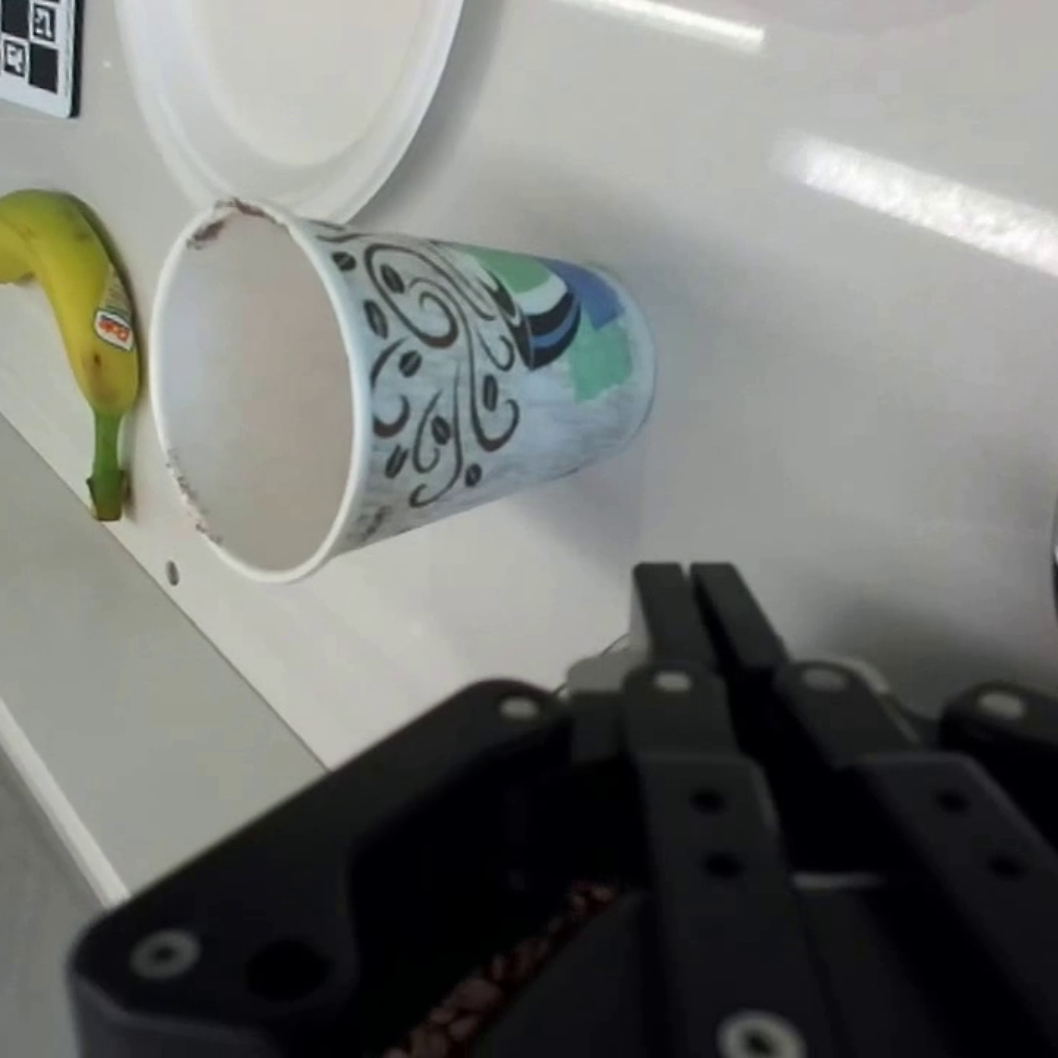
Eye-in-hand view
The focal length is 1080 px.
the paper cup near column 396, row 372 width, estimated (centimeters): 7
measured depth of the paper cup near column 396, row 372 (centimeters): 22
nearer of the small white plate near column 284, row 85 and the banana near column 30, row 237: small white plate
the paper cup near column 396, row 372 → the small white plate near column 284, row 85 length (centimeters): 23
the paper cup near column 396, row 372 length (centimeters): 12
